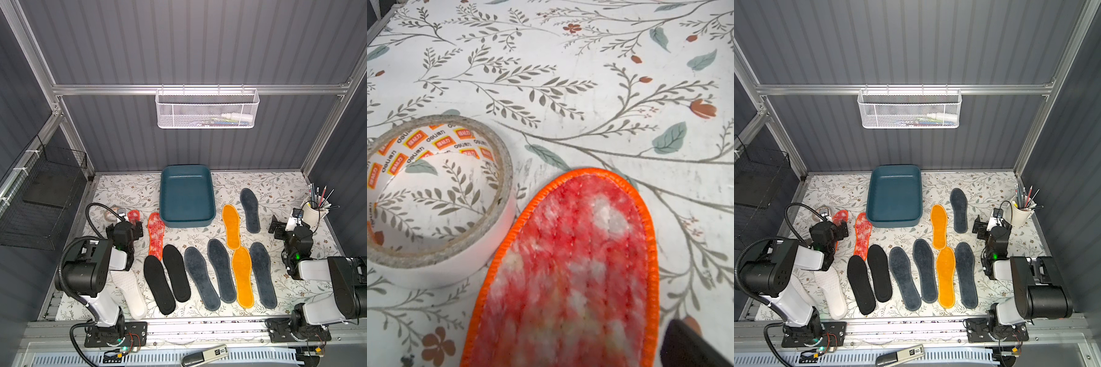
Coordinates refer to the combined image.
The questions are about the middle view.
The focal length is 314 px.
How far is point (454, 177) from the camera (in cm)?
18.9
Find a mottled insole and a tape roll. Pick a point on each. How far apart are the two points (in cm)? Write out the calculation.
Mottled insole: at (567, 291), depth ~ 14.0 cm
Tape roll: at (427, 194), depth ~ 18.4 cm
Offset across the image ~ 8.2 cm
Depth offset = 18.4 - 14.0 = 4.4 cm
Total distance = sqrt(offset across the image**2 + depth offset**2) = sqrt(8.2**2 + 4.4**2) = 9.3 cm
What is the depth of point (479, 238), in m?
0.140
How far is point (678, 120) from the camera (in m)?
0.198
